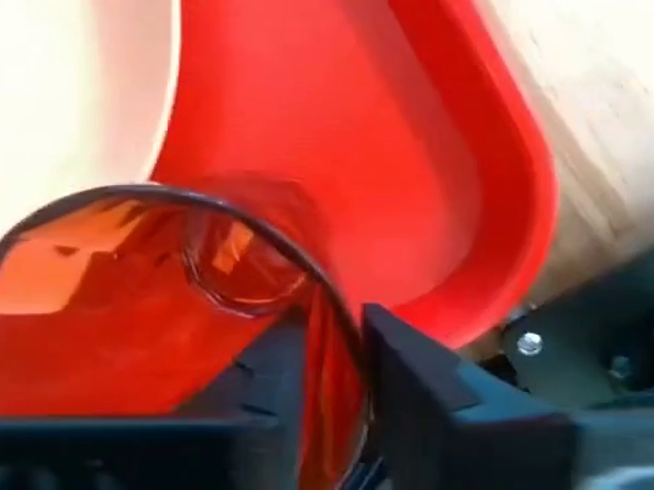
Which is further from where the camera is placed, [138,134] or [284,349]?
[138,134]

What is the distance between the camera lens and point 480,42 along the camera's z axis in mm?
154

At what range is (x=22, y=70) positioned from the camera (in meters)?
0.176

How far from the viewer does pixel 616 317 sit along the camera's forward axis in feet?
0.591

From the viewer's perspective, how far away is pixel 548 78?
178mm

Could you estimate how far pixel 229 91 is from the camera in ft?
0.589

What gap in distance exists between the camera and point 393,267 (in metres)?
0.199

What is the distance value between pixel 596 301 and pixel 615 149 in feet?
0.204

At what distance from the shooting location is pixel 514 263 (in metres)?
0.176

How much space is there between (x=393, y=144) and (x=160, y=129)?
3.61 inches

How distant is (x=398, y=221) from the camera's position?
19.3cm

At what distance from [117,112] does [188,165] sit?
3.5 centimetres

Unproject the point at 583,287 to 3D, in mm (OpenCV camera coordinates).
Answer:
(101, 17, 182)

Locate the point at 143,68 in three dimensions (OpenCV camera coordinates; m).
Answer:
(-0.064, -0.061, 0.149)

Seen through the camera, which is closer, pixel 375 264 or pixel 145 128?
pixel 145 128

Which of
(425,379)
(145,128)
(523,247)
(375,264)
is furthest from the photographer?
(375,264)

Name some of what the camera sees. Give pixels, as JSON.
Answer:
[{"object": "orange-red cup", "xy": [124, 313]}]

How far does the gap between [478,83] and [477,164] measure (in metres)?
0.033
